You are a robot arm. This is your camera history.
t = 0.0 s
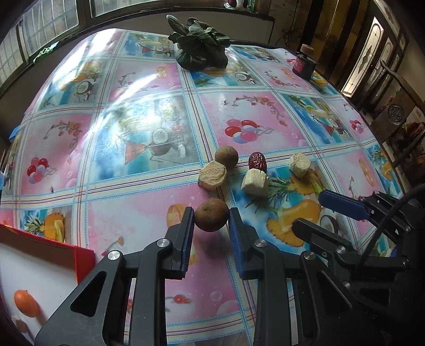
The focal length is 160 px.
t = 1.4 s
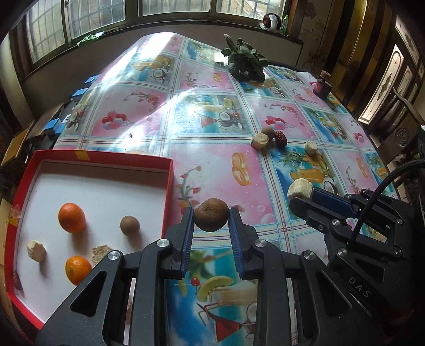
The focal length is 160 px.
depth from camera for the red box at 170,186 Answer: about 17.4 cm
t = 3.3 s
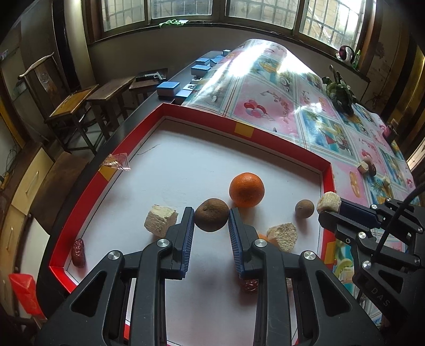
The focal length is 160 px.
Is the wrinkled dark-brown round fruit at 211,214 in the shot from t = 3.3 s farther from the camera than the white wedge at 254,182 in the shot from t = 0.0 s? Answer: nope
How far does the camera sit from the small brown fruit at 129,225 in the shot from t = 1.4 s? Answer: about 14.0 cm
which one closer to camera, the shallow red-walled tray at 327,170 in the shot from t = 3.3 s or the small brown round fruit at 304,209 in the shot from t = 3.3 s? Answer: the small brown round fruit
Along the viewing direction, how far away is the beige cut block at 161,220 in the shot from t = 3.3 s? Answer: about 12.6 cm
